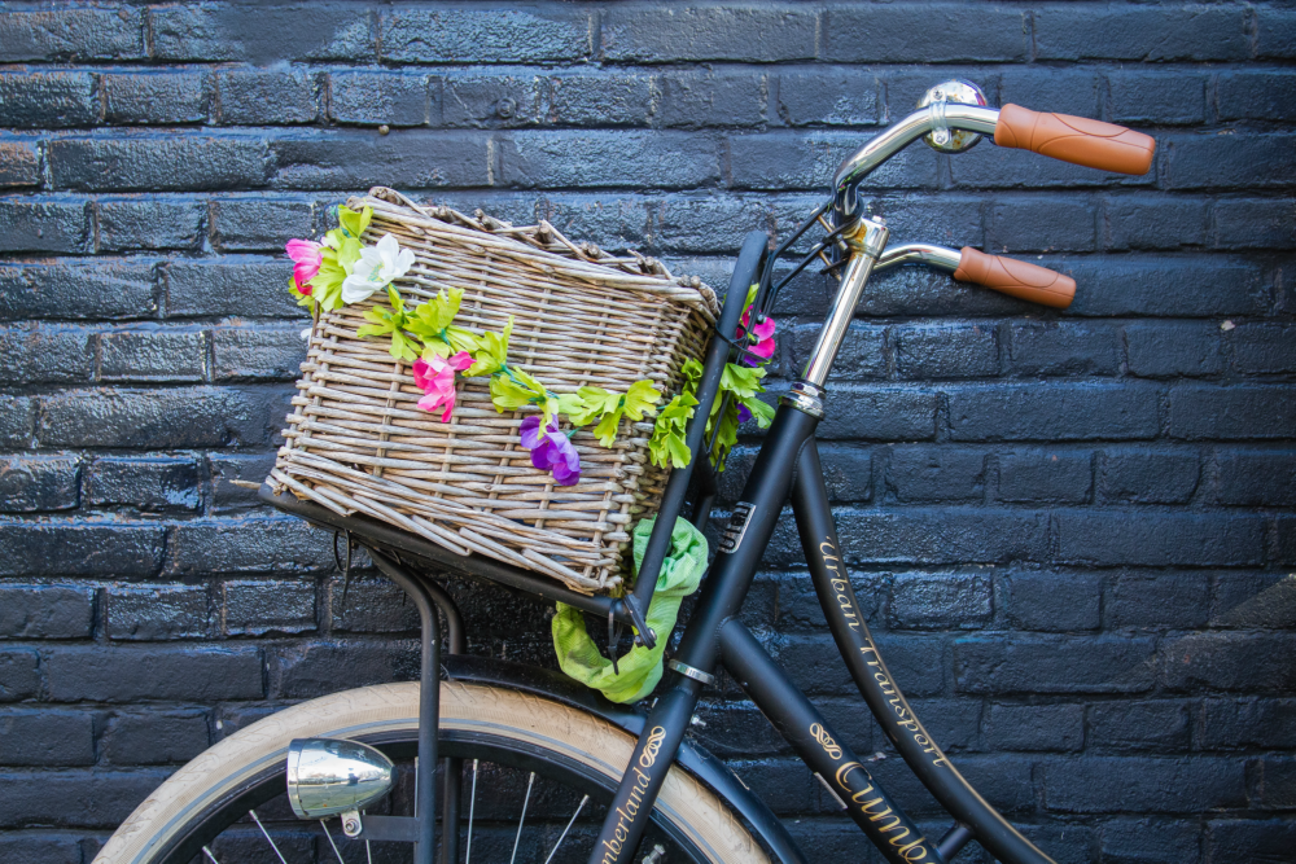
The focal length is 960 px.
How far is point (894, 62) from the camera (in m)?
0.992
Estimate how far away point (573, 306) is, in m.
0.633
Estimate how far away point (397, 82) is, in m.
0.978
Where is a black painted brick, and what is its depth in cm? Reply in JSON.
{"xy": [158, 417], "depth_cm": 97.5}
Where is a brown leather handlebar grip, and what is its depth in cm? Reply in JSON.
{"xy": [1075, 140], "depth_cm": 63.9}
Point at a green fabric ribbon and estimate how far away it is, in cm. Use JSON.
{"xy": [657, 618], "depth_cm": 70.5}
